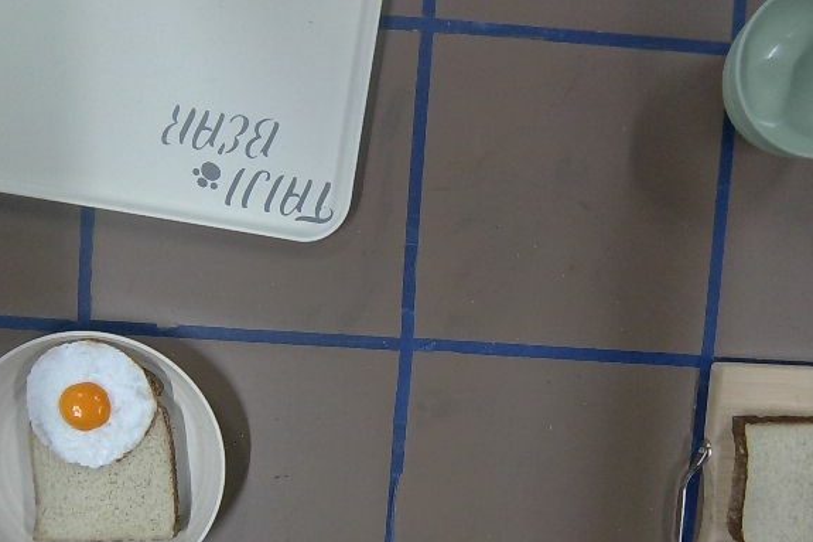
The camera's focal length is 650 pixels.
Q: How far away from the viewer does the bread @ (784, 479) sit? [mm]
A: About 501 mm
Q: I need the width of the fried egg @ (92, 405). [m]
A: About 0.094 m
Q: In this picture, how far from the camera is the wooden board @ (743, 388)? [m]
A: About 0.509 m
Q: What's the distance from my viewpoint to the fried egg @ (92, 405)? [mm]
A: About 472 mm
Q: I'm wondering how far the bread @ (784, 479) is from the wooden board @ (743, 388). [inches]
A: About 2.9 in
